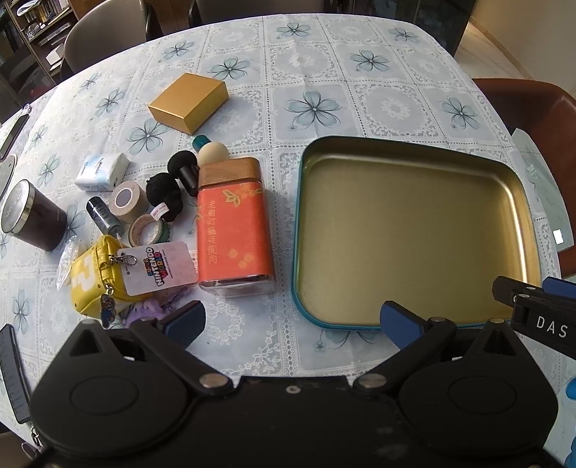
Q: Is it more than 70 centimeters from the camera to the spot at (x=202, y=161)?
A: No
Q: how much deeper in the frame is the spot at (x=355, y=213) than the spot at (x=373, y=312)
A: Around 3.9 centimeters
Q: What's the depth of the spot at (x=179, y=91) in this frame?
A: Around 33.9 centimeters
Q: I'd like to know the distance between the spot at (x=408, y=24) and the spot at (x=202, y=161).
A: Around 62.6 centimeters
Q: What's the camera's distance to the spot at (x=200, y=43)?
A: Around 45.4 centimeters
Q: Say the depth of the spot at (x=408, y=24).
A: Around 47.8 centimeters
Q: depth from camera for the spot at (x=293, y=130)
A: Around 34.2 centimeters
Q: Report the point-to-point distance between the spot at (x=373, y=312) and the spot at (x=179, y=91).
A: Around 39.0 centimeters
